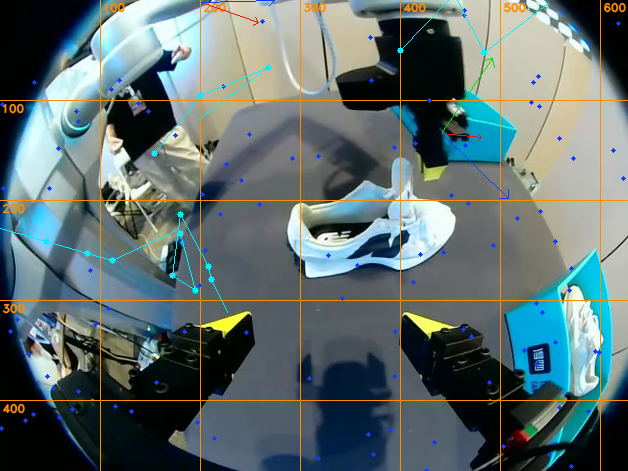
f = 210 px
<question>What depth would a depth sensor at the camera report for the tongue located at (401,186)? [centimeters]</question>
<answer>26.7 cm</answer>
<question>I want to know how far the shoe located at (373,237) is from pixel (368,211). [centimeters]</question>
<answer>6.3 cm</answer>
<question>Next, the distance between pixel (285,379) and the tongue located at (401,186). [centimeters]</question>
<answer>33.0 cm</answer>
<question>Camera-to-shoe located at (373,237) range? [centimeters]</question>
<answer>27.7 cm</answer>
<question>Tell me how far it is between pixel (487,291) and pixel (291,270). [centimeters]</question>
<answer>36.8 cm</answer>
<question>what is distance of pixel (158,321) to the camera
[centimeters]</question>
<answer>54.1 cm</answer>
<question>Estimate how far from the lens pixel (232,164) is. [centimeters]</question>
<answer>52.9 cm</answer>
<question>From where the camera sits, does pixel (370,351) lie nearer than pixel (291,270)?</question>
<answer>yes</answer>
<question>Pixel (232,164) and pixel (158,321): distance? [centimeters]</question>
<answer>64.0 cm</answer>
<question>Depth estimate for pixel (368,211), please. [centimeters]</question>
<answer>32.4 cm</answer>
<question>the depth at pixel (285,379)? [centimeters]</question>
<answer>26.0 cm</answer>
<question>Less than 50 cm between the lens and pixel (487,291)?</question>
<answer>yes</answer>
